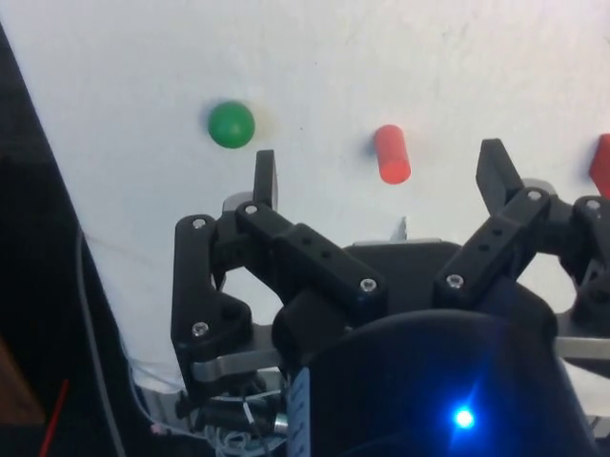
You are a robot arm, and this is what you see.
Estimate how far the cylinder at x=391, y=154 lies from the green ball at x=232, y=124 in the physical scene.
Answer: That's roughly 0.150 metres.
